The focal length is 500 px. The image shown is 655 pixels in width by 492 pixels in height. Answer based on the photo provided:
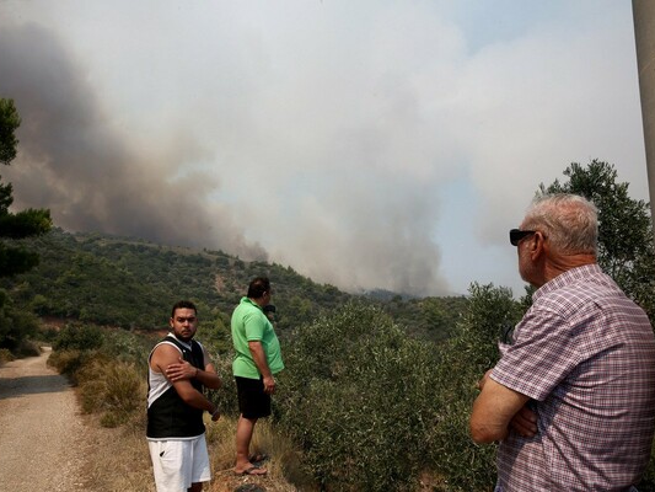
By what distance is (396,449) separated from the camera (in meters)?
9.43

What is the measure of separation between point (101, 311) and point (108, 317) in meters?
1.16

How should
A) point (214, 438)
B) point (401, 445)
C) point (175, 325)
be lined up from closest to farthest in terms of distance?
point (175, 325)
point (214, 438)
point (401, 445)

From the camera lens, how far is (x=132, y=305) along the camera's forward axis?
214ft

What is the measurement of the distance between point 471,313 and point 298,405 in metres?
4.20

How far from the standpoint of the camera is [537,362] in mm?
1562

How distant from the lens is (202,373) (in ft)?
12.8

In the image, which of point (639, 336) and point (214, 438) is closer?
point (639, 336)

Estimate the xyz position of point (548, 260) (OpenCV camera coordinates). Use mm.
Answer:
(815, 52, 1844)

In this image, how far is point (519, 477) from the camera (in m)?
1.73

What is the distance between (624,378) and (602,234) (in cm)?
983

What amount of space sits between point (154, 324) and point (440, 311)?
3738 centimetres

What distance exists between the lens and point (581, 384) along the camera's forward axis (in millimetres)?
1575

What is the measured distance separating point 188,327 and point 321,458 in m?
6.07

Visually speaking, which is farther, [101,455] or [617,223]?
[617,223]

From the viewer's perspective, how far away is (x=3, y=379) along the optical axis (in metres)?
17.8

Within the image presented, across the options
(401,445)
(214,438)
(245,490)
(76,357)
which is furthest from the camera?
(76,357)

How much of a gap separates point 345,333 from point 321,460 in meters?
4.64

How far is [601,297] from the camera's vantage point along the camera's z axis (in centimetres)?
160

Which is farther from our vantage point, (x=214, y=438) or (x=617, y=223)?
(x=617, y=223)

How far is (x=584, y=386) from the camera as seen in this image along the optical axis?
5.17ft

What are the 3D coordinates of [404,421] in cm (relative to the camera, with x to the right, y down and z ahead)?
(150, 340, 974)

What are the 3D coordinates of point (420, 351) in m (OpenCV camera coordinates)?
(2.15, 2.42, 11.55)
